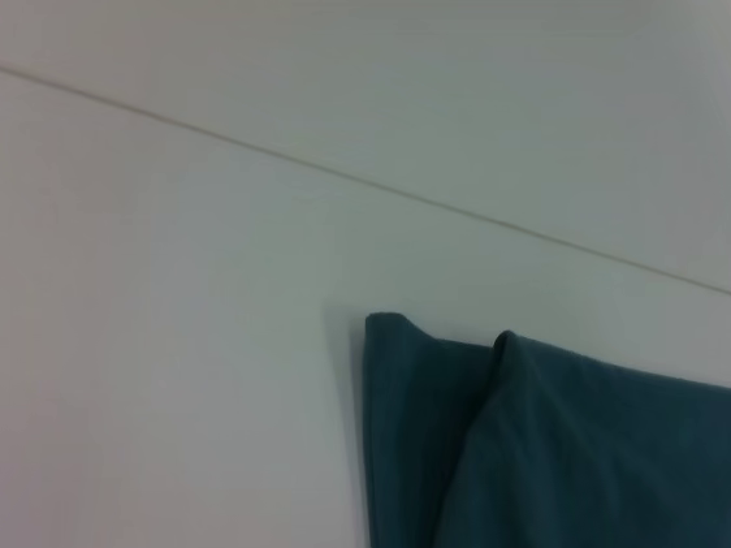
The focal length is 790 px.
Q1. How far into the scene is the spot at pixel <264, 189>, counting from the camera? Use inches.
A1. 11.8 inches

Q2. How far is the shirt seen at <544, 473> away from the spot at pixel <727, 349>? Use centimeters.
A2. 15.3 centimeters

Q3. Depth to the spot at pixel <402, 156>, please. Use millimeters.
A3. 348 millimeters

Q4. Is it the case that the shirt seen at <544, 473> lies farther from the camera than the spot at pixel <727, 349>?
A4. no

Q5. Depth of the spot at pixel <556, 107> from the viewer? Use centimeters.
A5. 43.0 centimeters

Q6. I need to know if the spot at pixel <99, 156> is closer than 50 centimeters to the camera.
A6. yes

